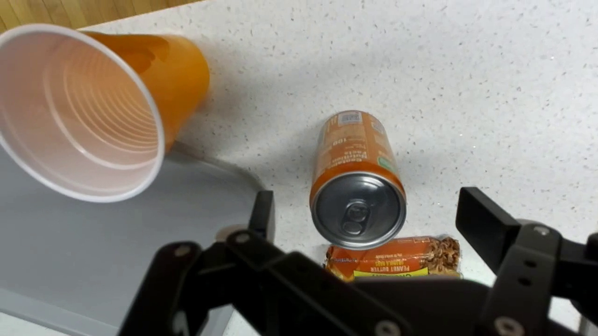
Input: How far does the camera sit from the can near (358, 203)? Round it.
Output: Relative to the camera, the can near (358, 203) sits at a depth of 0.19 m.
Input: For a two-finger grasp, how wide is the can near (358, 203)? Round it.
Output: The physical width of the can near (358, 203) comes out to 0.05 m.
